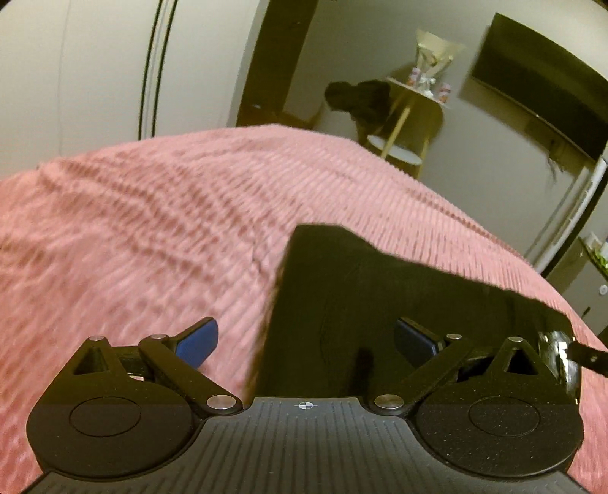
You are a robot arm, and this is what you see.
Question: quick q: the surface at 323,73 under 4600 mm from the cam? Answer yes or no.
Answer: yes

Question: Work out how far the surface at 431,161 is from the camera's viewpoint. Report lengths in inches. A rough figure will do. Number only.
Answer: 71

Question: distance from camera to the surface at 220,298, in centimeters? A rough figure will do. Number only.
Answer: 25

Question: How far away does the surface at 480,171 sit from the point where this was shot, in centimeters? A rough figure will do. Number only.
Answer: 159

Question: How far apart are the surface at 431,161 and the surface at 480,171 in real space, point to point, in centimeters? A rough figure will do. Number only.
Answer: 36

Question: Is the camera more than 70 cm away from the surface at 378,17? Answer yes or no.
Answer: yes

